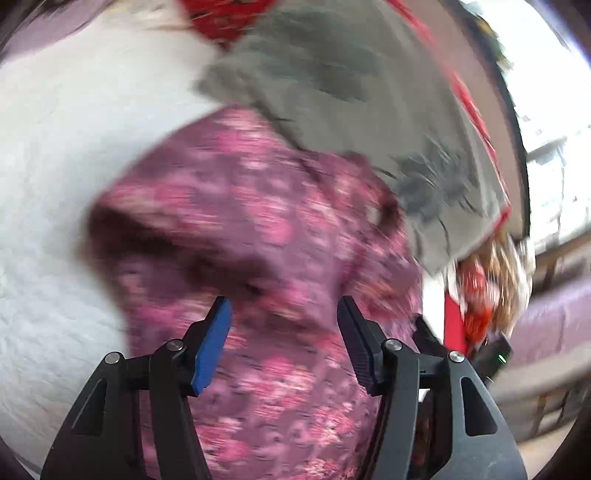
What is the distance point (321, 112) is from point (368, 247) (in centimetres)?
18.2

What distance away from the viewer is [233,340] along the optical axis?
0.492ft

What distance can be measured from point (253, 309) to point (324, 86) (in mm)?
258

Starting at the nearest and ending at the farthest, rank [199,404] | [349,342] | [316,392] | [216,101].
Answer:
[349,342]
[199,404]
[316,392]
[216,101]

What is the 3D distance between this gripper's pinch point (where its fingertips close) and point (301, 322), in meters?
0.054

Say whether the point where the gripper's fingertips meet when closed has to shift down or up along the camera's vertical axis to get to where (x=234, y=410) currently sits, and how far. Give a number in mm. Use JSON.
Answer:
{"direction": "down", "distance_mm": 92}

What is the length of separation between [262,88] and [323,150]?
0.357ft

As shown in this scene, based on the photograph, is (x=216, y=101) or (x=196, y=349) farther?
(x=216, y=101)

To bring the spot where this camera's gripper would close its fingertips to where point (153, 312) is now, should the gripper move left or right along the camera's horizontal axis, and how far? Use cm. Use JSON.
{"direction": "left", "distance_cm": 8.5}

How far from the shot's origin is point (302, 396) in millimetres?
165

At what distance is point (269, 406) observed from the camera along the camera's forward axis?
0.149m

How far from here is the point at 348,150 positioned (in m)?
0.275

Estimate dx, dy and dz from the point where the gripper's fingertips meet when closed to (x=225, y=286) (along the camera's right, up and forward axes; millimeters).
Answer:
(-44, 4, 23)

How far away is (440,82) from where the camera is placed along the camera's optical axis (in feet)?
0.698

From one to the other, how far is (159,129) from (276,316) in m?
0.205

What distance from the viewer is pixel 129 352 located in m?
0.109

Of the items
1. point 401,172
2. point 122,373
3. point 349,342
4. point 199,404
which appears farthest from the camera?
point 401,172

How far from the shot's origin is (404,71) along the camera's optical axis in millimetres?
207

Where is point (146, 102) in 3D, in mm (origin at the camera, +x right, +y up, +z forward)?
(-149, 149, 168)

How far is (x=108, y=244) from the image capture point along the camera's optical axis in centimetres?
11.5

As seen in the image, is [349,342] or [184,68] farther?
[184,68]

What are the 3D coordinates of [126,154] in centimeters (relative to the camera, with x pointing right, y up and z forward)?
(-14.0, 7.7, 14.8)

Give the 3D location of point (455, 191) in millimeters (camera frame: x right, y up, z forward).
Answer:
(307, 96, 323)

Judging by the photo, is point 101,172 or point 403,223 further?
point 403,223

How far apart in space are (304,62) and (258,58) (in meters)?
0.057

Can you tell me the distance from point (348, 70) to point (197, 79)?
0.192 m

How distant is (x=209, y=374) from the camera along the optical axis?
72 mm
